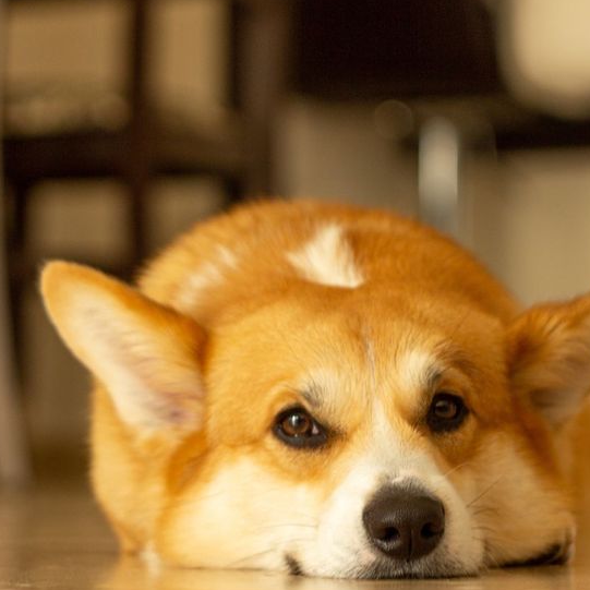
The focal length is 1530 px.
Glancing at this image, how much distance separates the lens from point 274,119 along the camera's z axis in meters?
3.98

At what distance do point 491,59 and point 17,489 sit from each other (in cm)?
225

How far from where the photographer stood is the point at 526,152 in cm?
568

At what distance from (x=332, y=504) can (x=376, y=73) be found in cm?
365

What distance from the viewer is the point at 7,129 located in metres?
3.55

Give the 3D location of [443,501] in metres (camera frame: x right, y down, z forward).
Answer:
(0.15, 0.21, 1.56)

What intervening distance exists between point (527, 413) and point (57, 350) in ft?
11.6

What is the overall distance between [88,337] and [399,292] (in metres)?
0.38

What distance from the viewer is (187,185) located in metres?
5.17

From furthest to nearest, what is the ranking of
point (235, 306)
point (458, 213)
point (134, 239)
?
1. point (458, 213)
2. point (134, 239)
3. point (235, 306)

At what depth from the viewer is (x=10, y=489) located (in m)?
3.03

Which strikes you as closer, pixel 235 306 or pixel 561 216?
pixel 235 306

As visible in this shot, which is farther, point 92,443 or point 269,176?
point 269,176

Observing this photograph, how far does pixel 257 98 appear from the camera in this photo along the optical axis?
3.95 metres

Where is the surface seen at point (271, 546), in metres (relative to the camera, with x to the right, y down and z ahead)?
(-0.03, 0.28, 1.70)

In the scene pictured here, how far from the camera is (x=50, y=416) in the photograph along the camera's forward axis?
207 inches

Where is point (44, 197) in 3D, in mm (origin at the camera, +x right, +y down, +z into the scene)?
(-848, -328, 5189)

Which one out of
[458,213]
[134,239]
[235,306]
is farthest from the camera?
[458,213]

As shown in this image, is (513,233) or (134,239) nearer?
(134,239)

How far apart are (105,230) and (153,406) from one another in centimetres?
342

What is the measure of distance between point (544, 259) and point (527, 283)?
0.41ft

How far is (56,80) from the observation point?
207 inches

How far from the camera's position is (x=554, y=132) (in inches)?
216
